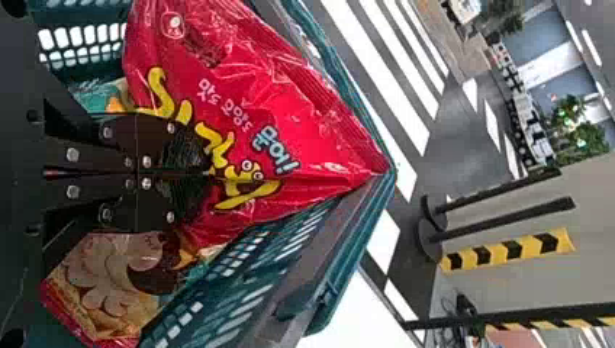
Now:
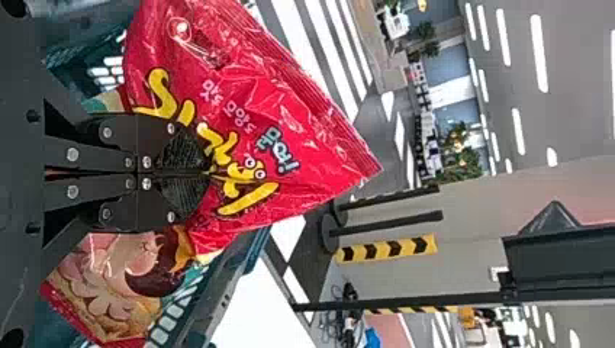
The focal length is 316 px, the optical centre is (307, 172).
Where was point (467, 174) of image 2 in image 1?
[590, 155]
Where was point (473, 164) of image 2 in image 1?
[596, 142]
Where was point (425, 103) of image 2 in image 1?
[516, 85]
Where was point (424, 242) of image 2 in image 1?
[553, 239]
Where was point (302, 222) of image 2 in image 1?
[396, 231]
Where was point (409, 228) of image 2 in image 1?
[530, 223]
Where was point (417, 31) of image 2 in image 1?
[490, 8]
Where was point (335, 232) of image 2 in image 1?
[436, 238]
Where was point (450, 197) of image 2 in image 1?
[578, 179]
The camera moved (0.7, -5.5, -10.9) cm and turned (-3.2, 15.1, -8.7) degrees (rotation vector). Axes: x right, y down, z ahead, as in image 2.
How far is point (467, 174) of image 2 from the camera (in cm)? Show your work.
Match in image 1: (590, 155)
Lens distortion: small
Without the rotation = (590, 155) rotated by (3.2, -15.1, 8.7) degrees = (467, 172)
Parallax in y = 172 - 174 = -2 px, too small to triangulate
Depth by eye ≈ 939.8 cm
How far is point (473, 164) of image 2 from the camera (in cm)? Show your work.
Match in image 1: (596, 142)
Lens distortion: small
Without the rotation = (596, 142) rotated by (3.2, -15.1, 8.7) degrees = (473, 162)
Parallax in y = 162 - 164 = -2 px, too small to triangulate
Depth by eye ≈ 938.5 cm
